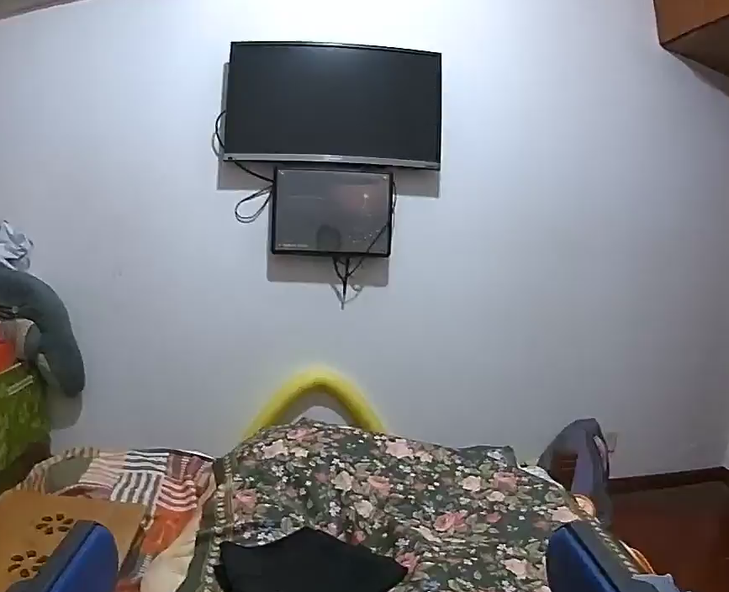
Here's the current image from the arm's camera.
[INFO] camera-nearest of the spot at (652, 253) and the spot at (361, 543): The spot at (361, 543).
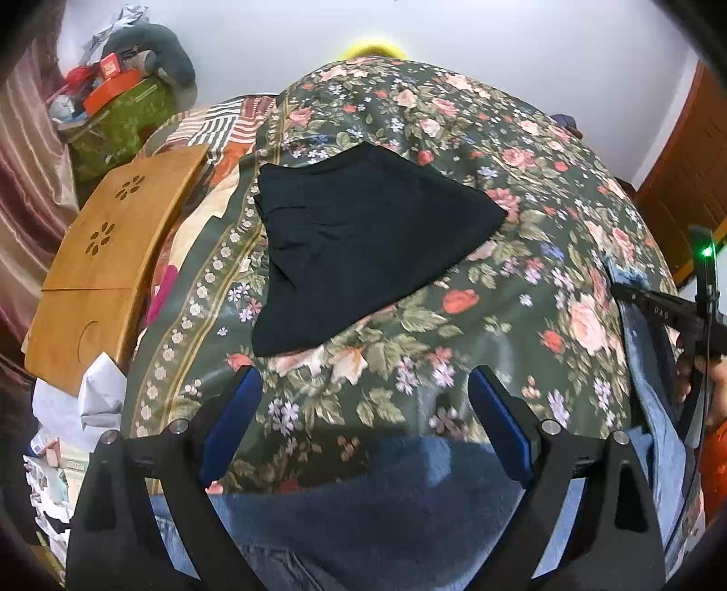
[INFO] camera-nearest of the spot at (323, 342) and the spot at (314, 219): The spot at (323, 342).
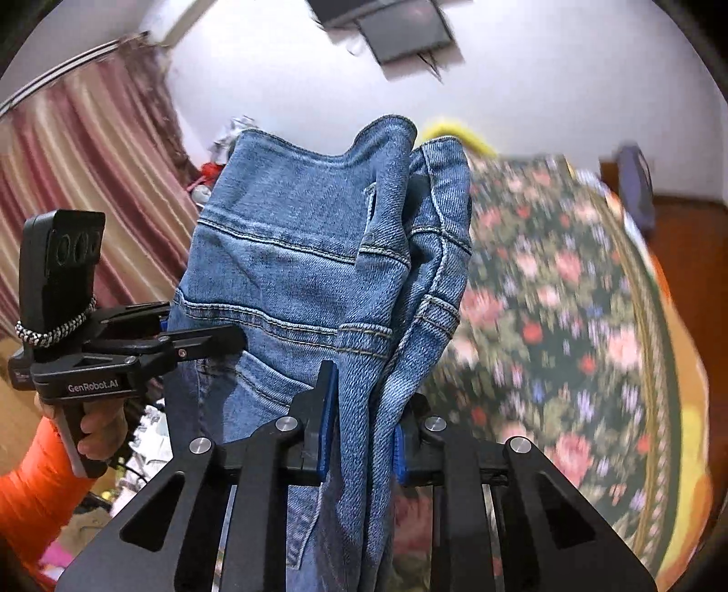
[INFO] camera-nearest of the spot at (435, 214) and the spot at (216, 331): The spot at (435, 214).
